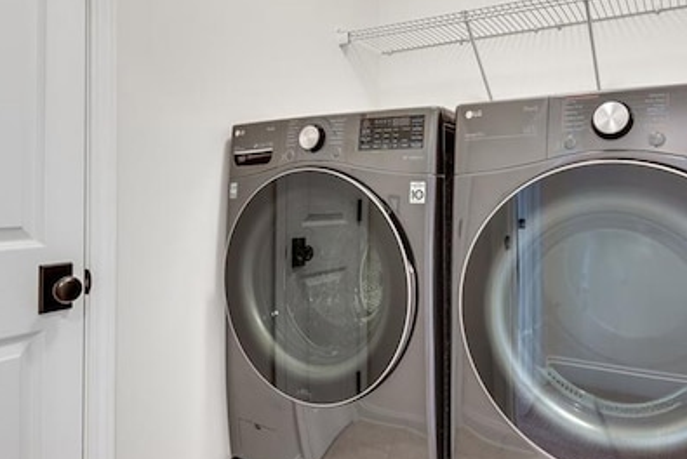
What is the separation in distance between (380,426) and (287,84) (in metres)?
1.12

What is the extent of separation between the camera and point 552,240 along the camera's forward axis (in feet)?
3.48

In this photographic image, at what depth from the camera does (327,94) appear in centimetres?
195

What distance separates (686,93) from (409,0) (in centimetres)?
146

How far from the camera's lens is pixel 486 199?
112 centimetres

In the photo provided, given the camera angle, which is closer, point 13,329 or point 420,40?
point 13,329

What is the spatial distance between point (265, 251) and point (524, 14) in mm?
1269

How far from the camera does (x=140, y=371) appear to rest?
1383mm

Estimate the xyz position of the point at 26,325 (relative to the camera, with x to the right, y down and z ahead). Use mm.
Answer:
(-634, 189, 1160)

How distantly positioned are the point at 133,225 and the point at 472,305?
2.76ft

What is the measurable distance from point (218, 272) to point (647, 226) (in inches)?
45.0

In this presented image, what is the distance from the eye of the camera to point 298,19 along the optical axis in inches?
70.7

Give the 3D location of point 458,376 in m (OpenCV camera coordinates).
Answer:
(0.27, 0.33, 1.19)

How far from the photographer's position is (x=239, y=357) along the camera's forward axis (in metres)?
1.53

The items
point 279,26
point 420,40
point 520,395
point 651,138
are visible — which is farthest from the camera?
point 420,40

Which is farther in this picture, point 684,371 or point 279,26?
point 279,26

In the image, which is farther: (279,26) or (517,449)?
(279,26)

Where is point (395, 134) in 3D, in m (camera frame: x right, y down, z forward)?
(0.13, -0.24, 1.24)

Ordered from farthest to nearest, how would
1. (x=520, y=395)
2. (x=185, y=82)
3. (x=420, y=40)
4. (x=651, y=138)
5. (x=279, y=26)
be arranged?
(x=420, y=40), (x=279, y=26), (x=185, y=82), (x=520, y=395), (x=651, y=138)

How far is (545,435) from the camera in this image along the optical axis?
1096 mm

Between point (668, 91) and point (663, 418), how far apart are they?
2.12 feet

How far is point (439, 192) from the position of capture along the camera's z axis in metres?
1.20

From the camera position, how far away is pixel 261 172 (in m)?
1.46
